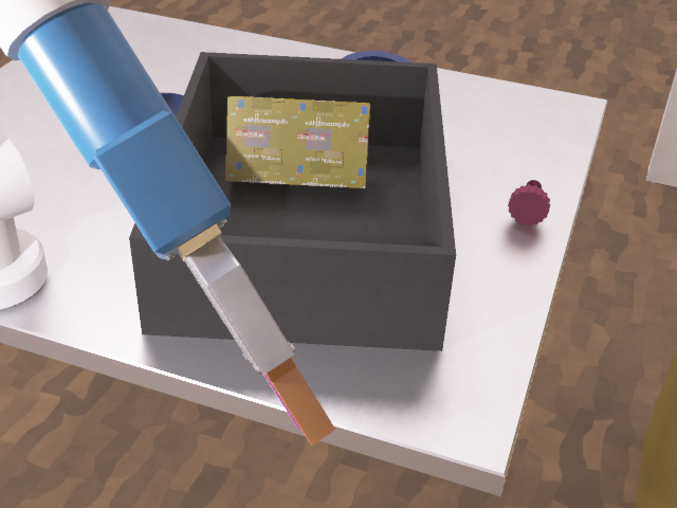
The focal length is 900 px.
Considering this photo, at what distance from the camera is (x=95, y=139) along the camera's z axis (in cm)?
46.3

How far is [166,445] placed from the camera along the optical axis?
1647 mm

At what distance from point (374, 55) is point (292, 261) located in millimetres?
579

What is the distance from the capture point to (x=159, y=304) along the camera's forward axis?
871 mm

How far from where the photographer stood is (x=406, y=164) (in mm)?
1165

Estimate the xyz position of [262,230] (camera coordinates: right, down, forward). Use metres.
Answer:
(-0.087, -0.028, 1.039)

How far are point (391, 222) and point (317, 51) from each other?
0.482 metres

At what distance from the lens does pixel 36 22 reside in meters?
0.455

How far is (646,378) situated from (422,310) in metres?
1.129

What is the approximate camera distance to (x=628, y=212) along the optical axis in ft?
7.573

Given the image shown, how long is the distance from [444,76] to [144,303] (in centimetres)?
69.6

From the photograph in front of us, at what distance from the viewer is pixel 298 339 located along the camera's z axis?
891mm

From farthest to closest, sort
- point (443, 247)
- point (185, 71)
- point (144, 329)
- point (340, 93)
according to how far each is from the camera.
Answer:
1. point (185, 71)
2. point (340, 93)
3. point (144, 329)
4. point (443, 247)

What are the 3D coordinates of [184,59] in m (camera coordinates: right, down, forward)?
(-0.239, -0.301, 1.394)

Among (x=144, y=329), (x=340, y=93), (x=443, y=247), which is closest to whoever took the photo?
(x=443, y=247)

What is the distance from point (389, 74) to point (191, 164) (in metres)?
0.736

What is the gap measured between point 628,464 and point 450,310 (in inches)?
34.79

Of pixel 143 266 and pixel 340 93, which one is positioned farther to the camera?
pixel 340 93

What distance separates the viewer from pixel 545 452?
1.665m

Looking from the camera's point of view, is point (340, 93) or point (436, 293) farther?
point (340, 93)

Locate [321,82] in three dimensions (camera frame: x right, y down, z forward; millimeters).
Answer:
(-22, -220, 1147)

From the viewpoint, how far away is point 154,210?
433mm
